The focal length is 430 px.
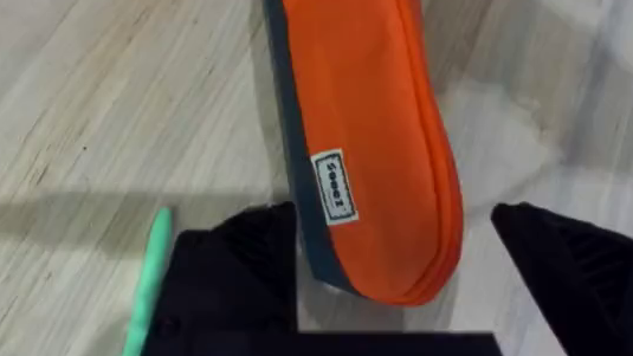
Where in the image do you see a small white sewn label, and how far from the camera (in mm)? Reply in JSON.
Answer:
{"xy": [335, 186], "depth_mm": 212}

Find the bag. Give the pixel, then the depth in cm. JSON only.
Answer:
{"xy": [367, 118], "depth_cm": 19.6}

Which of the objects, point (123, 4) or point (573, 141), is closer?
point (123, 4)

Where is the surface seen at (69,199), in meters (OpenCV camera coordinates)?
(-0.127, 0.011, 0.215)

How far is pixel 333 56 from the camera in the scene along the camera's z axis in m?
0.207

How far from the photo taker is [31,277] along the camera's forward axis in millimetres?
204

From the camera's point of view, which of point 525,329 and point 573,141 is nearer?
point 525,329

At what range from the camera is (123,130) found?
0.230 metres

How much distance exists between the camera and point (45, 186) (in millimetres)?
213

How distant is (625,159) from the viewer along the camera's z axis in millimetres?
346

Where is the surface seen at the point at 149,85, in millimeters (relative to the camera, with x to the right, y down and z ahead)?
(-93, -52, 238)

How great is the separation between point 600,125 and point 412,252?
24.7 cm

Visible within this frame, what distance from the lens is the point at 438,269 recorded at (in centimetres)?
18.5

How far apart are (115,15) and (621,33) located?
1.281ft

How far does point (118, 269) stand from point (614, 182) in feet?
1.159

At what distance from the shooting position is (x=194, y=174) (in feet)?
0.780

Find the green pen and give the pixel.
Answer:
(144, 308)

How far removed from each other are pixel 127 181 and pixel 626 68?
0.392m

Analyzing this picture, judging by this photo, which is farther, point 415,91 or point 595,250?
point 415,91

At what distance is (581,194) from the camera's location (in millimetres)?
326
